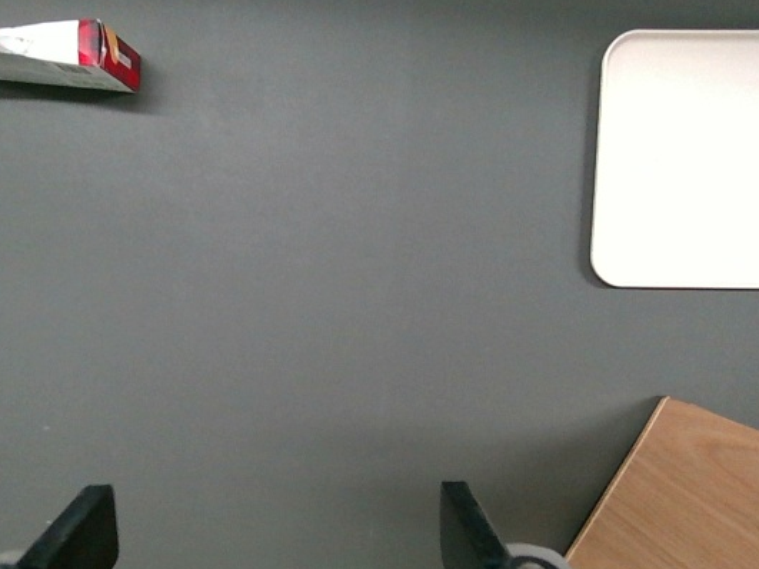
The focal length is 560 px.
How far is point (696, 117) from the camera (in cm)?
57.9
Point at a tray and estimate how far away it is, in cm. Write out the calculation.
Position in the image: (689, 159)
Endpoints: (678, 30), (678, 288)
Apparent span = 288 - 30 = 258 px
Real span ≈ 26.7 cm
Distance from the camera = focal length · real span / apparent span = 560 · 26.7 / 258 = 58.0 cm
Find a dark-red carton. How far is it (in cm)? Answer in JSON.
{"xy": [5, 43], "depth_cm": 48.3}
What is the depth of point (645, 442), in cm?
59.1
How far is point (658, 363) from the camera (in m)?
0.603
